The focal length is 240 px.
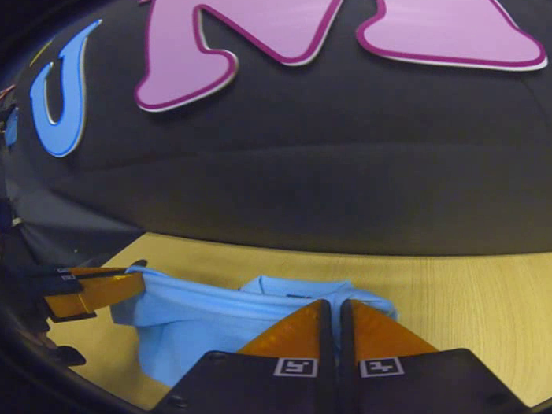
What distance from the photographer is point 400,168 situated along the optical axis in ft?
0.660

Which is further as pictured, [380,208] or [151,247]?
[151,247]

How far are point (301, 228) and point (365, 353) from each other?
0.263 meters

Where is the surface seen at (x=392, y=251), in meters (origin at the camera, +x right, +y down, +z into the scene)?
(0.172, 0.076, 0.322)

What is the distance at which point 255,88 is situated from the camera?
0.604 feet

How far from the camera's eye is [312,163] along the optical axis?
0.234m

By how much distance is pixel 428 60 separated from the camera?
112 millimetres

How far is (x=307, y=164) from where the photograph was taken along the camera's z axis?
236 mm

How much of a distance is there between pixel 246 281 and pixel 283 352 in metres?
0.315

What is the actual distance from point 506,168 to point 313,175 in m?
0.207

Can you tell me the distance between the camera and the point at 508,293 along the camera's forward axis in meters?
0.186

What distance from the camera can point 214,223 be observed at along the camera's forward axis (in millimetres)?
395

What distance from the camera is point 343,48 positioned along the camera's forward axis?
13.2 centimetres

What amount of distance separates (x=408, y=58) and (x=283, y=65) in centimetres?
9.7

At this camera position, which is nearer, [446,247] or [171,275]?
[446,247]

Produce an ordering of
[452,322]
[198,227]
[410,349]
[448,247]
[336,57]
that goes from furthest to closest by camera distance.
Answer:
[198,227] → [448,247] → [452,322] → [336,57] → [410,349]

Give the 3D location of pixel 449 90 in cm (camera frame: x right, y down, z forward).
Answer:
(12.4, -10.7, 12.3)

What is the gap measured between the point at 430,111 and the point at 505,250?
0.305m

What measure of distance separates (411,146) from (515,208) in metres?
0.176

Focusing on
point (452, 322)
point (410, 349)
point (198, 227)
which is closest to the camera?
point (410, 349)

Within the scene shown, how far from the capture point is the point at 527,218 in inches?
6.72

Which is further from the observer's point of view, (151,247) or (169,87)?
(151,247)

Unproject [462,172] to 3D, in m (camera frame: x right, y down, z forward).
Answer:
(0.175, -0.041, 0.174)
